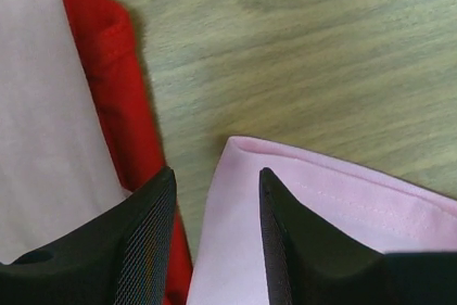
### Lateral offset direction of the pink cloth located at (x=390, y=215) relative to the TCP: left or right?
right

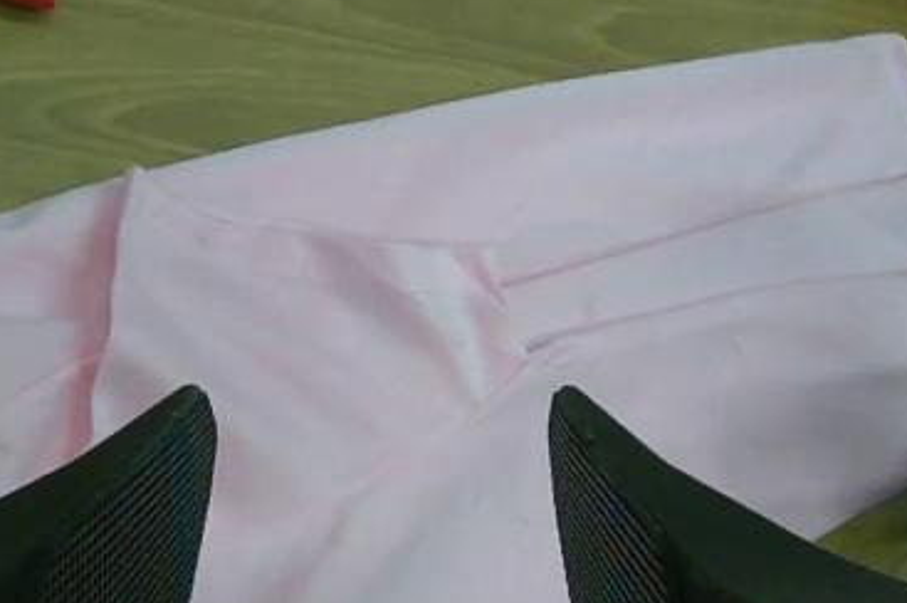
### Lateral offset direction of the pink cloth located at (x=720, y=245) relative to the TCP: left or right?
right

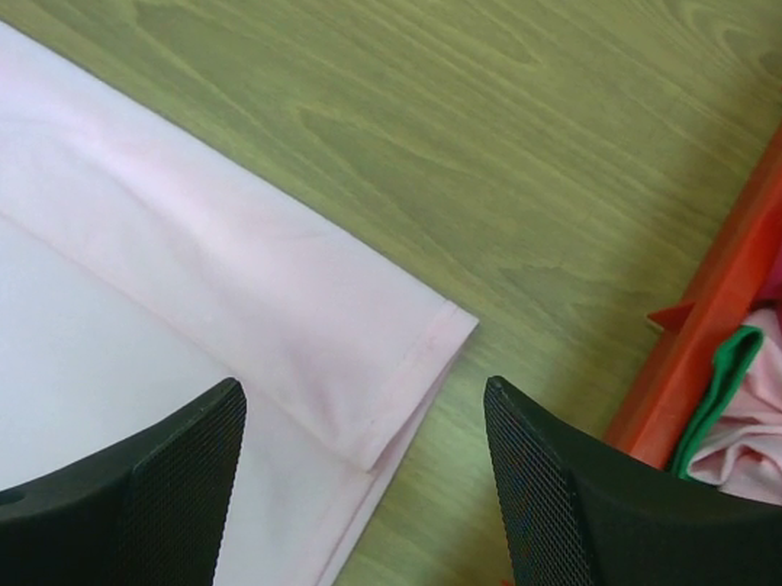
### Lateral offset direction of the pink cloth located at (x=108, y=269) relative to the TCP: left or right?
left

